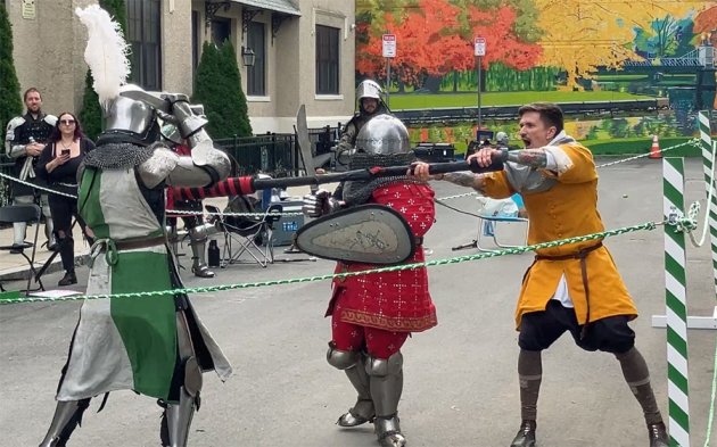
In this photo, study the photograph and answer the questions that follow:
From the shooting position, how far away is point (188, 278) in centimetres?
1220

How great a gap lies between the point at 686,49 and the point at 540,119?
27.7m

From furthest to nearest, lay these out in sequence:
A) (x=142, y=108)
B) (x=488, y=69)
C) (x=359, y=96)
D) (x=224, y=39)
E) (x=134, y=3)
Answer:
(x=488, y=69) → (x=224, y=39) → (x=134, y=3) → (x=359, y=96) → (x=142, y=108)

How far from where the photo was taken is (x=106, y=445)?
6.16 m

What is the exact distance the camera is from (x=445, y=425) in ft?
21.3

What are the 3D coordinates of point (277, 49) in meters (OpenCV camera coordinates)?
(-2.07, -4.42, 28.75)

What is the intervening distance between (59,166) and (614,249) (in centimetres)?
670

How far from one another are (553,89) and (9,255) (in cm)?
2137

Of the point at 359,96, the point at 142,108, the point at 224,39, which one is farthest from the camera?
the point at 224,39

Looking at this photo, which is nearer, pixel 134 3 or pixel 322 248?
pixel 322 248

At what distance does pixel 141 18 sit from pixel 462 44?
12.9 m

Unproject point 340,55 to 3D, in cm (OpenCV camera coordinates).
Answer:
(-49, -469, 3153)

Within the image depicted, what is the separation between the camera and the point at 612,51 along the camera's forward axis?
32.0m

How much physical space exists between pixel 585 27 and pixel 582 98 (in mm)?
1973

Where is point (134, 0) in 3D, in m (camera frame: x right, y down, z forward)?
(-4.17, -4.16, 21.11)

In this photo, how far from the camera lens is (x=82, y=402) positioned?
5.29 m

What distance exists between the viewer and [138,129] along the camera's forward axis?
17.0 ft

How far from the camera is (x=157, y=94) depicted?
5320 mm

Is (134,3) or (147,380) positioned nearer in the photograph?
(147,380)

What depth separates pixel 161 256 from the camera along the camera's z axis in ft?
17.3

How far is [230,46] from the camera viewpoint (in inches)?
939

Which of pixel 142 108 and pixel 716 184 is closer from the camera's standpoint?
pixel 142 108

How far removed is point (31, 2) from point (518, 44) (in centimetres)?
1703
